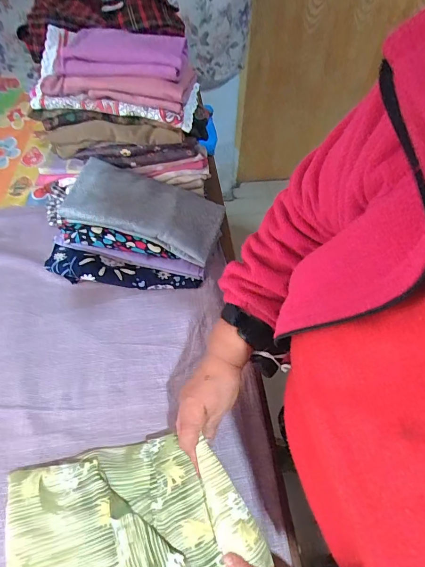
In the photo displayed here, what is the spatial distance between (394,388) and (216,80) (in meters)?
1.45

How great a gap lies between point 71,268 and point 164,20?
0.73 m

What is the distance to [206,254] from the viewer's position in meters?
0.74

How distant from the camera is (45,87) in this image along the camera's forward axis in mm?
763

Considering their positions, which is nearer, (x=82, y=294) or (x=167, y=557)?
(x=167, y=557)

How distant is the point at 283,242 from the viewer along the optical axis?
432mm

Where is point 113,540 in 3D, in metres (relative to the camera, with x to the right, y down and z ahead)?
(-0.119, 0.309, 0.447)

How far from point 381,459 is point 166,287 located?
1.786 ft

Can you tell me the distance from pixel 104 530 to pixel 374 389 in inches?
15.65

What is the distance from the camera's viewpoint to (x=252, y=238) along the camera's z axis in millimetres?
460

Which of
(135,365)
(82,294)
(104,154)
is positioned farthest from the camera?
(104,154)

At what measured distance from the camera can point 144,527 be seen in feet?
1.52

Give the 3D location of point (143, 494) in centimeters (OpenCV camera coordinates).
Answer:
(-9.1, 27.7, 48.8)

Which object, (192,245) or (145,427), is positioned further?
(192,245)

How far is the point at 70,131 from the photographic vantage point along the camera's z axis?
75.5cm

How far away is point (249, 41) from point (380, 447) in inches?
56.33

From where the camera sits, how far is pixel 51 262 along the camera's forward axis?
2.425ft

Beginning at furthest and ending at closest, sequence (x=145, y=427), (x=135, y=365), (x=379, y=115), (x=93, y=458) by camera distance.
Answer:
1. (x=135, y=365)
2. (x=145, y=427)
3. (x=93, y=458)
4. (x=379, y=115)

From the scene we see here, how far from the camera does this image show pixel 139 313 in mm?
690

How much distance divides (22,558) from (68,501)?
0.07m

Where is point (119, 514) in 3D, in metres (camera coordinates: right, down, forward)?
(-0.117, 0.290, 0.467)

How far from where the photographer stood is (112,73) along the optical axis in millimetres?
719

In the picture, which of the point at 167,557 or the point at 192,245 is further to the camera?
the point at 192,245
